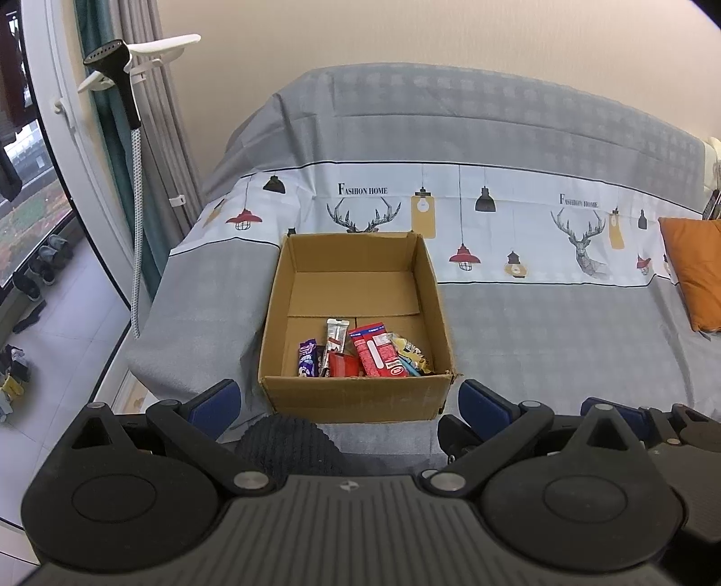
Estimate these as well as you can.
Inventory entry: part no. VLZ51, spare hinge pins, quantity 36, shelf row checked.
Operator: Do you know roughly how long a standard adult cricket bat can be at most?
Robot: About 96.5 cm (38 inches)
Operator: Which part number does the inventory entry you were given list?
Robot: VLZ51
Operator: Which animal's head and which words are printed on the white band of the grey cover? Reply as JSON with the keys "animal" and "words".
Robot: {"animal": "deer", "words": "Fashion Home"}
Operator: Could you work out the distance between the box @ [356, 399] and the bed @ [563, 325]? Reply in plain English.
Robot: Taking depth into account, the box @ [356, 399] and the bed @ [563, 325] are 20.0 inches apart.
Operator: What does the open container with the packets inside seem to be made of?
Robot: It seems to be made of brown cardboard.
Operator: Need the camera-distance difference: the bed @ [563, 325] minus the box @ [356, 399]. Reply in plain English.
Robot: The depth of the bed @ [563, 325] exceeds that of the box @ [356, 399] by 6.3 inches.
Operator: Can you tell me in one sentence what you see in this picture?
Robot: An open box holding some colourful packets sits on a piece of furniture draped in a grey printed cover, with a glass door to the left and black gripper parts in the foreground.
